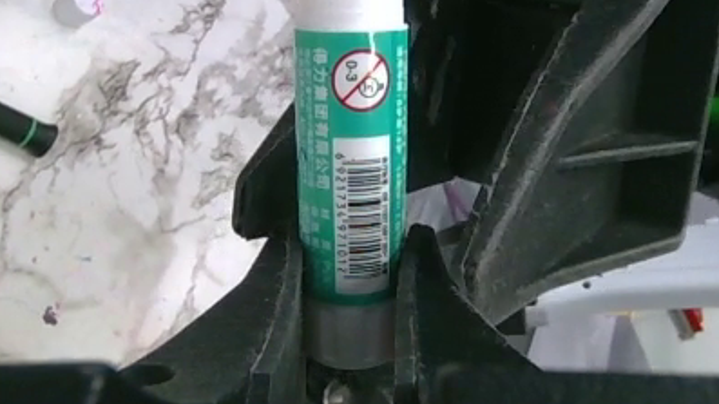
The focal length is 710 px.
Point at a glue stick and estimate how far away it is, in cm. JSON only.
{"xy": [352, 55], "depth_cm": 11.2}
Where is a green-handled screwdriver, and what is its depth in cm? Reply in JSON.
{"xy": [33, 136], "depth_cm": 36.4}
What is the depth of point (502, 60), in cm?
18.2
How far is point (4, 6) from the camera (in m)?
0.387
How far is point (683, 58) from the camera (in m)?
0.152
